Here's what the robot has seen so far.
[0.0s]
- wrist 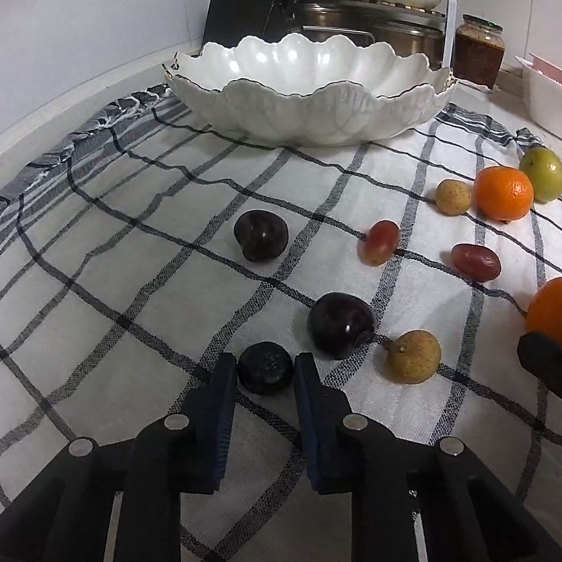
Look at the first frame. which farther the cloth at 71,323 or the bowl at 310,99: The bowl.
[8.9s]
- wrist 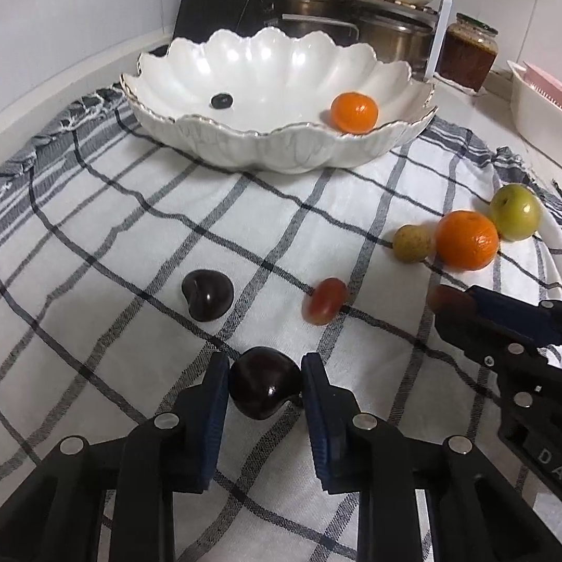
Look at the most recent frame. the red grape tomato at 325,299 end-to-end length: 1.2 in.
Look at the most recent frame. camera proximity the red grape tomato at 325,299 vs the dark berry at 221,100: The red grape tomato.
